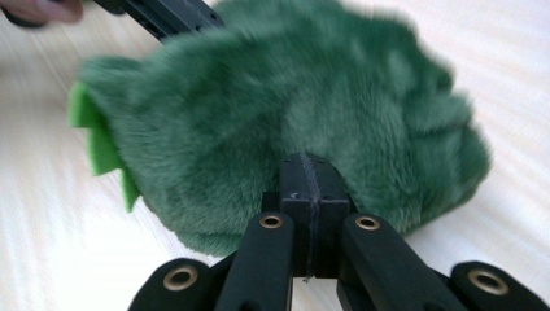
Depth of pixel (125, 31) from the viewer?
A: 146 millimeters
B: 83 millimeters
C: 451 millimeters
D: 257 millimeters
D
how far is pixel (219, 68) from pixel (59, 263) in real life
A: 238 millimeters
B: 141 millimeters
B
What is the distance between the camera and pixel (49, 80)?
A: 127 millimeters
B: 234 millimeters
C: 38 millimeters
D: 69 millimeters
B
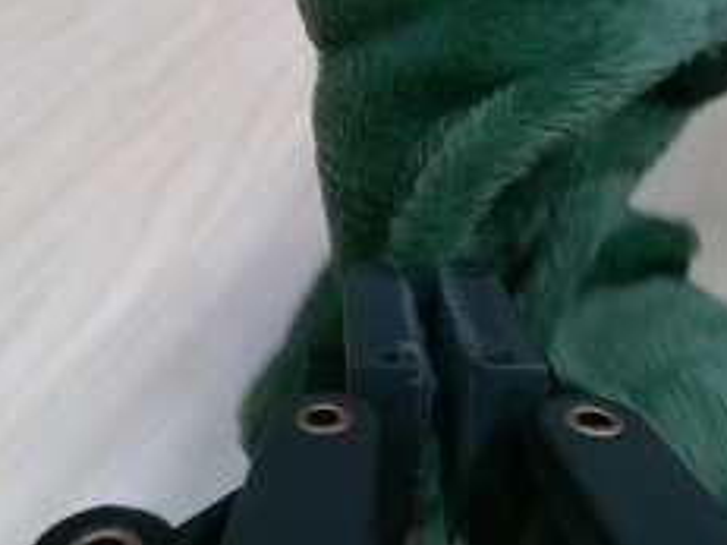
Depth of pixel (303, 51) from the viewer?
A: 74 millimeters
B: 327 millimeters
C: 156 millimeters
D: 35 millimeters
B
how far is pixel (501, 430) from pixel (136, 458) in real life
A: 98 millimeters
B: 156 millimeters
B
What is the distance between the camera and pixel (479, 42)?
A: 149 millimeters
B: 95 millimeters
B
